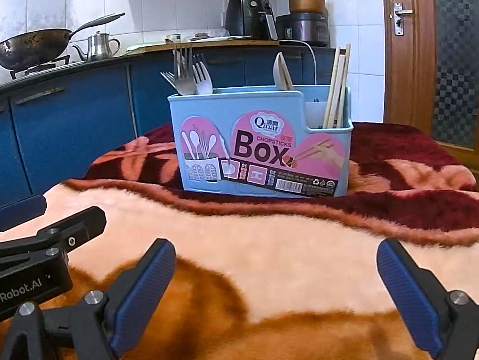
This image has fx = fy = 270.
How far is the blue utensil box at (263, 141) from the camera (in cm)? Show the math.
Actual size ≈ 18.5 cm
Edges: (175, 143), (350, 140)
Size in the image = √((350 - 175)² + (143 - 140)²) = 175 px
Depth = focal length × actual size / size in the image = 270 × 18.5 / 175 = 28.5 cm
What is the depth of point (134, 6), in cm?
104.1
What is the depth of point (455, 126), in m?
1.188
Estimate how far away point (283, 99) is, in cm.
24.5
